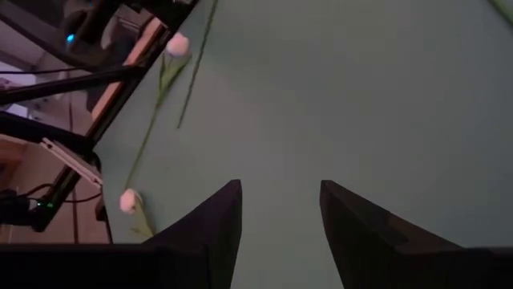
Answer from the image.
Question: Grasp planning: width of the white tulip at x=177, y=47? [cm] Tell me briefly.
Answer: Maybe 3.7 cm.

